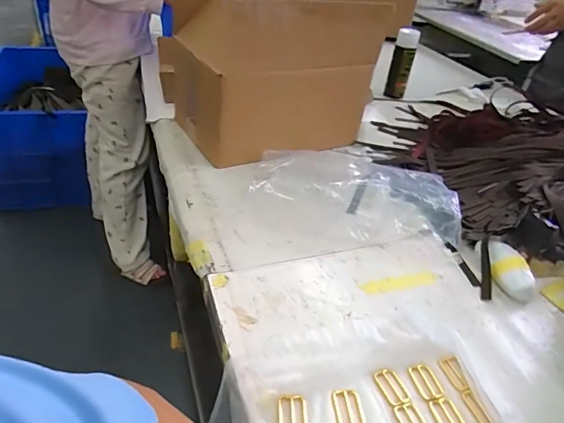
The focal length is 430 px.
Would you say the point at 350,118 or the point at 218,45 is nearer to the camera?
the point at 218,45

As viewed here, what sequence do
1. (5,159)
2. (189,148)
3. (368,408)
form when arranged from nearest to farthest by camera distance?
(368,408), (189,148), (5,159)

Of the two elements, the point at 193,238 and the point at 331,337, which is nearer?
the point at 331,337

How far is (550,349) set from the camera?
0.584m

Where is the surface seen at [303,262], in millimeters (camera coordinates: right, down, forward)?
(33, 80, 671)

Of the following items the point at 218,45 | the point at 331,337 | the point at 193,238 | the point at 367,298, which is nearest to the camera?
the point at 331,337

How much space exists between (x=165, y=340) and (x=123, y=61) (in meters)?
0.981

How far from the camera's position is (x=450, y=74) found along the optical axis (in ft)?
4.925

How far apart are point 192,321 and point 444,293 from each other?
1.068 m

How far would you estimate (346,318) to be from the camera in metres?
0.577

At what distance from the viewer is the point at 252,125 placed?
923 millimetres

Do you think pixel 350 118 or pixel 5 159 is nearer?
pixel 350 118

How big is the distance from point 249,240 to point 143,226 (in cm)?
101.2

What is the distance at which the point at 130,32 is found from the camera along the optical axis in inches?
51.96

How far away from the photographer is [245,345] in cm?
52.9

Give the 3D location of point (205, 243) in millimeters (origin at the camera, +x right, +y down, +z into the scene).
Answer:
(-121, 51, 677)

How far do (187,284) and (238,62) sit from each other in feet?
3.232

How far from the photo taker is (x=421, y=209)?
0.721 meters

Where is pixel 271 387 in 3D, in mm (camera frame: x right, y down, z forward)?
(-12, 198, 479)

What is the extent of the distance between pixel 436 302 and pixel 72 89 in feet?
6.817

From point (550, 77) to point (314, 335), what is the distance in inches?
51.67

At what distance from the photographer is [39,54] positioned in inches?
86.89

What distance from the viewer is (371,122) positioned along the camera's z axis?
1.141 m
